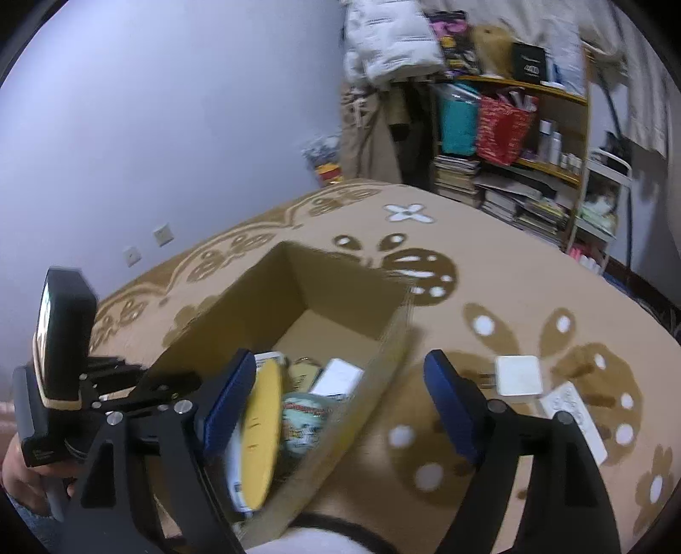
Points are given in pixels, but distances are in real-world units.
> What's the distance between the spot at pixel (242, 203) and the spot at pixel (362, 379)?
130.3cm
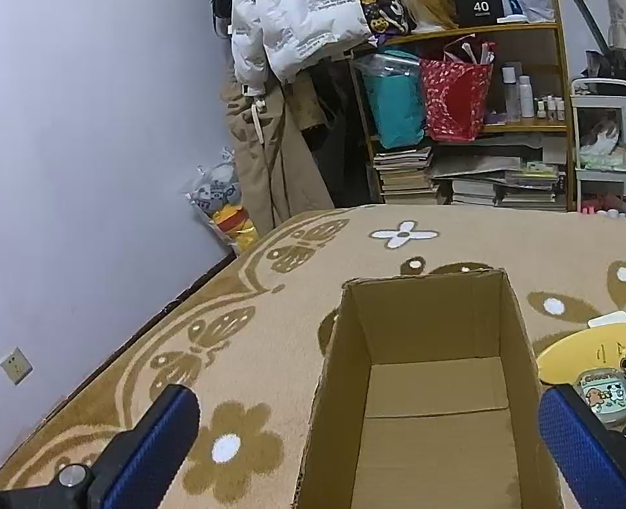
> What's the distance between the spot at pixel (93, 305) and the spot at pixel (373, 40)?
123.3cm
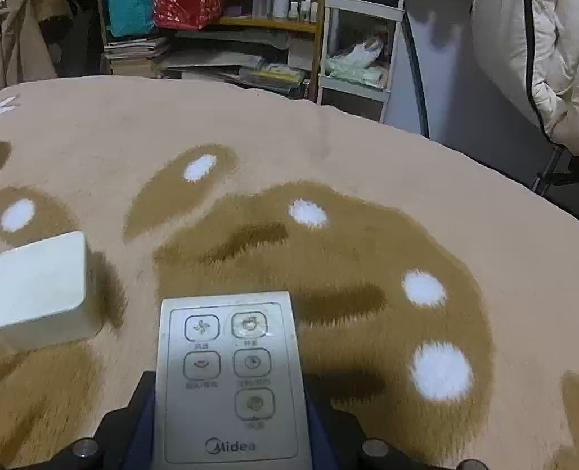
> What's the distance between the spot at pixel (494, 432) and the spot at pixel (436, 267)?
8.9cm
